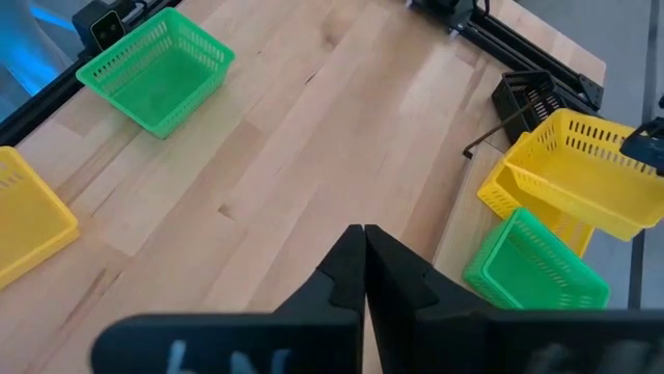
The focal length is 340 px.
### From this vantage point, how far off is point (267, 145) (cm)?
48.2 centimetres

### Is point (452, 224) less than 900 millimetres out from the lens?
yes

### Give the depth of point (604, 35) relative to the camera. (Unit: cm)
219.7 centimetres

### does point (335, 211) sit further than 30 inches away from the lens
no

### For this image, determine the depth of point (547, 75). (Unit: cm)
62.4 centimetres

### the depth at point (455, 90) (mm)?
615 millimetres

